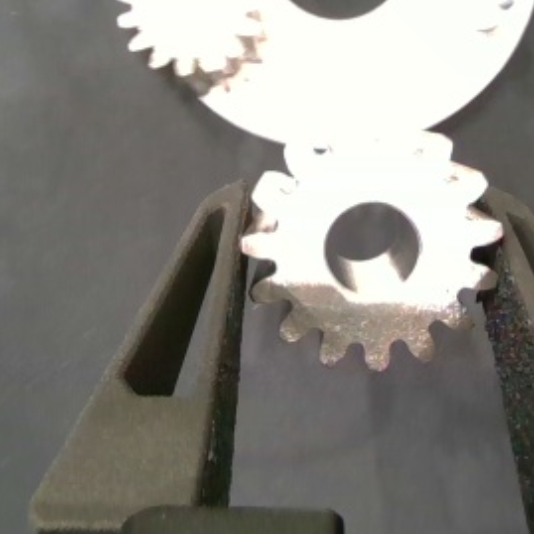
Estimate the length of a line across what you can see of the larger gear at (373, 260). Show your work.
True size ≈ 3.7 cm
Edges: (362, 139), (384, 368)
Size in pixels = √((384 - 362)² + (368 - 139)²) = 230 px
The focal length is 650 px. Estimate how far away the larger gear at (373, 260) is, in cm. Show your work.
Distance = focal length · true size / size in pixels = 650 · 3.7 / 230 = 10.5 cm
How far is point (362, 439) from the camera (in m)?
0.222
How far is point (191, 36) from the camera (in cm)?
19.0
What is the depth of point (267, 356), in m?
0.223
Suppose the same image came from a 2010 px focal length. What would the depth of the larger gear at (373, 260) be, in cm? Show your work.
Distance = focal length · true size / size in pixels = 2010 · 3.7 / 230 = 32.3 cm
